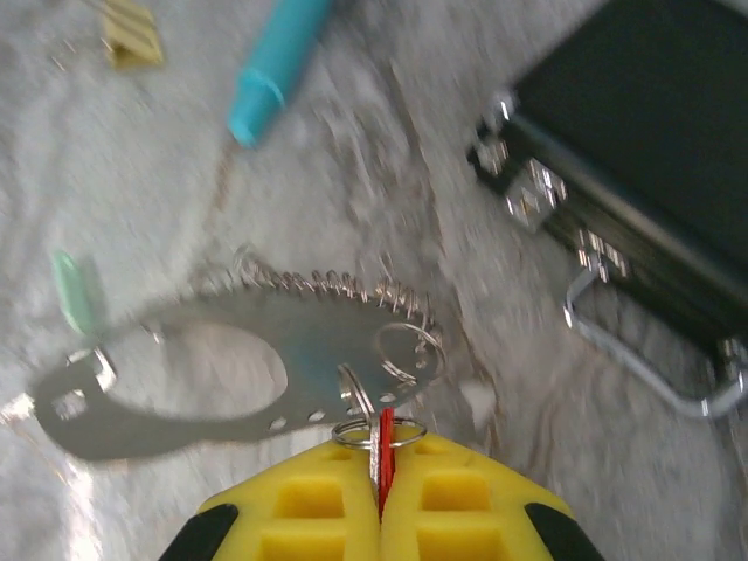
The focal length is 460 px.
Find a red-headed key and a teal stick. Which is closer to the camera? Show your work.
Red-headed key: at (386, 454), depth ≈ 7.8 cm
Teal stick: at (276, 61), depth ≈ 29.0 cm
Depths: 7.8 < 29.0
Closer: red-headed key
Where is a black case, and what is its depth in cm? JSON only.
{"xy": [655, 140], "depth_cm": 24.5}
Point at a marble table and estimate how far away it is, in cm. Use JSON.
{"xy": [140, 175], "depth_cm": 27.6}
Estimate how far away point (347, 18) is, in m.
0.353
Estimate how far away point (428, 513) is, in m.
0.066
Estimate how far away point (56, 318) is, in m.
0.236
